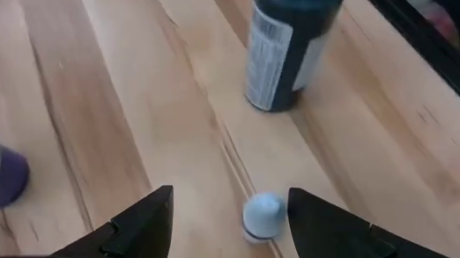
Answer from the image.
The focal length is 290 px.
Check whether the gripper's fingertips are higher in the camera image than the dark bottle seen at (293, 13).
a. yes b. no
b.
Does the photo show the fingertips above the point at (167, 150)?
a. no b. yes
a.
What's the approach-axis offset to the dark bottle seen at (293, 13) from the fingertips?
17mm
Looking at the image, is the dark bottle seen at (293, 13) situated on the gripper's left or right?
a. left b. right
b.
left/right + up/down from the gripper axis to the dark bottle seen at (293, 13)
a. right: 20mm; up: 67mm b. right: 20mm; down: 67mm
a.
